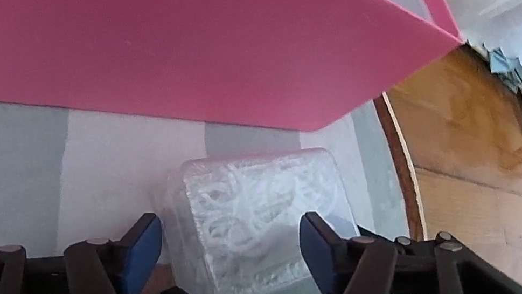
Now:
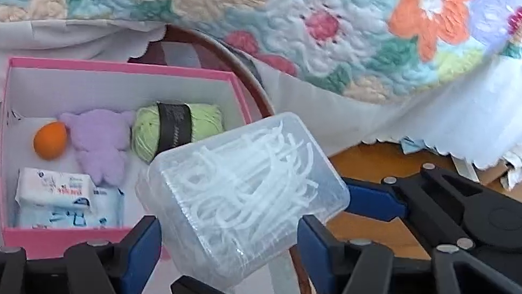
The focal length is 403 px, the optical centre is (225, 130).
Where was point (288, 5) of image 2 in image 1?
out of view
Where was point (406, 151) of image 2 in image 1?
[494, 69]
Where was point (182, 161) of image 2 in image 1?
moved
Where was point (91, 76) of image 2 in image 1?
out of view
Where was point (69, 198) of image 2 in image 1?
out of view
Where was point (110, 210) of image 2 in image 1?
out of view
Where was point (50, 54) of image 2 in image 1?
out of view
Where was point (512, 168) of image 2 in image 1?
out of view
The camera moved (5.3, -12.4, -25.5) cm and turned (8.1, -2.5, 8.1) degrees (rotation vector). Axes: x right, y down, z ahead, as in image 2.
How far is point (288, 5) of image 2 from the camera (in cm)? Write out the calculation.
Same point in image 1: out of view, so can't triangulate
Estimated depth ≈ 43.7 cm
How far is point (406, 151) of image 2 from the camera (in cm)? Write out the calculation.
Same point in image 1: (494, 69)
Lens distortion: too large to triangulate
Estimated depth ≈ 76.3 cm
